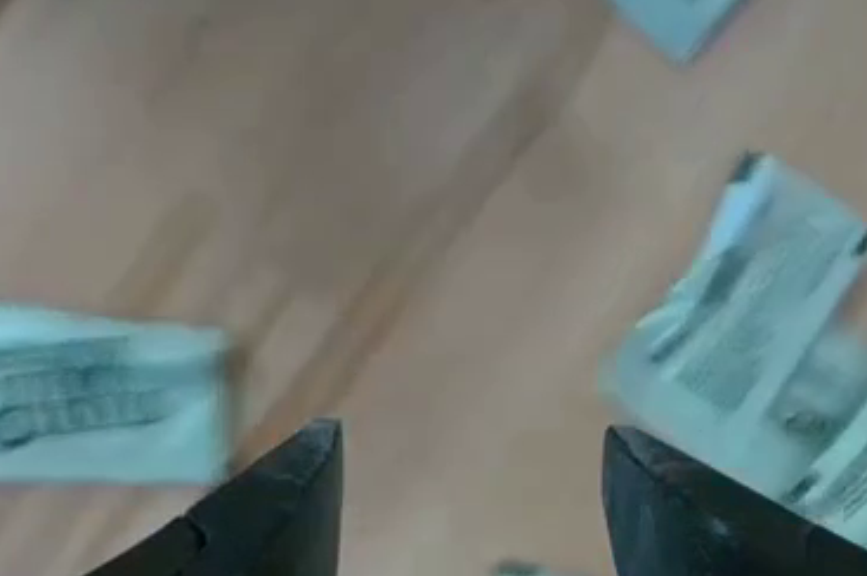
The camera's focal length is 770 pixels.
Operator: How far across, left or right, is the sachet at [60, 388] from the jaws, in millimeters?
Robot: left by 79 mm
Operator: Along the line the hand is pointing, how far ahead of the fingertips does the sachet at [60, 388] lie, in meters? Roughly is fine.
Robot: about 0.04 m
